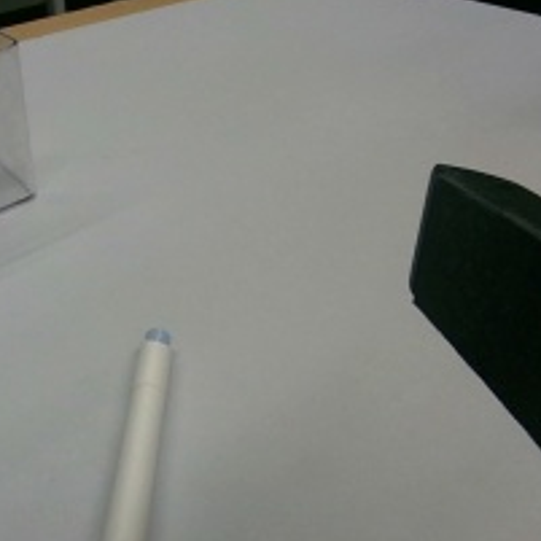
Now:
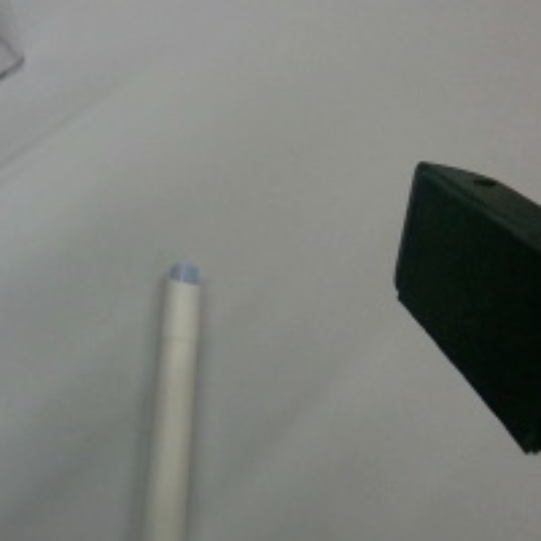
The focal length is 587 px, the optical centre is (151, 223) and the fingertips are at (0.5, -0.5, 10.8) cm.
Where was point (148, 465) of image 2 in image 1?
[111, 501]
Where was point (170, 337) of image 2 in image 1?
[141, 384]
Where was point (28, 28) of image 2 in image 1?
[42, 174]
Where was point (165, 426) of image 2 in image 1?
[130, 461]
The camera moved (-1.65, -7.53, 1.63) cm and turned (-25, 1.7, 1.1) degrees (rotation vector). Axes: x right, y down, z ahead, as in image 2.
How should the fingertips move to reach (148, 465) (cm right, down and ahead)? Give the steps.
Same point in image 1: (111, 501)
Lens distortion: small
Without the rotation = (111, 501) rotated by (25, -1.7, -1.1) degrees = (100, 228)
Disparity in y = 228 - 465 = -237 px
Pixels from centre = 228 - 223 = 5 px
Depth = (focal length * move down - pixels from centre * move ahead) / disparity = (587 * (-7.53) - 5 * 1.63) / (-237) = (-4420.11 - 8.15) / (-237) = -4428.26 / (-237) = 18.7 cm
Right of the camera = (x - centre x) * depth / focal length = (148 - 151) * 18.7 / 587 = -0.1 cm
Down from the camera = (y - centre y) * depth / focal length = (465 - 223) * 18.7 / 587 = 7.7 cm
From the fingertips = (right, down, depth) - fingertips = (-0.1, 7.7, 18.7) - (0.5, -0.5, 10.8) = (-0.6, 8.2, 7.9) cm
Between the fingers? no
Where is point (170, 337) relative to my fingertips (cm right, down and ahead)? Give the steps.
Same point in image 1: (141, 384)
Lens distortion: small
Without the rotation = (141, 384) rotated by (25, -1.7, -1.1) degrees = (124, 123)
Disparity in y = 123 - 337 = -214 px
Pixels from centre = 123 - 223 = -100 px
Depth = (focal length * move down - pixels from centre * move ahead) / disparity = (587 * (-7.53) - (-100) * 1.63) / (-214) = (-4420.11 - (-163)) / (-214) = -4257.11 / (-214) = 19.9 cm
Right of the camera = (x - centre x) * depth / focal length = (170 - 151) * 19.9 / 587 = 0.6 cm
Down from the camera = (y - centre y) * depth / focal length = (337 - 223) * 19.9 / 587 = 3.9 cm
From the fingertips = (right, down, depth) - fingertips = (0.6, 3.9, 19.9) - (0.5, -0.5, 10.8) = (0.1, 4.4, 9.1) cm
Between the fingers? no
